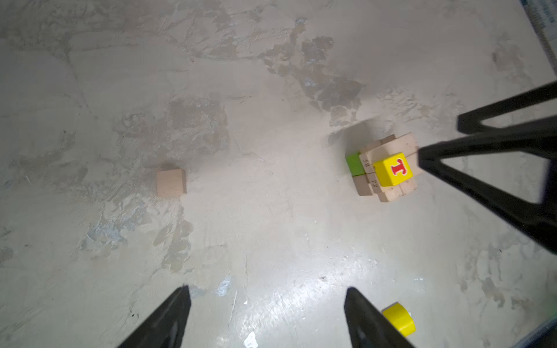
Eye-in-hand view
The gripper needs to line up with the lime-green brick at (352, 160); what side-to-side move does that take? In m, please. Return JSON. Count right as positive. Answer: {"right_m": 0.127}
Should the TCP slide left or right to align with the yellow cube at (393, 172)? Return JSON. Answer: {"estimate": "right"}
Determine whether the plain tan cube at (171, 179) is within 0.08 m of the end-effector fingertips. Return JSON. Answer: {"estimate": false}
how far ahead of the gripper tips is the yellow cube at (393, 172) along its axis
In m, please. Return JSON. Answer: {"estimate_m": 0.131}
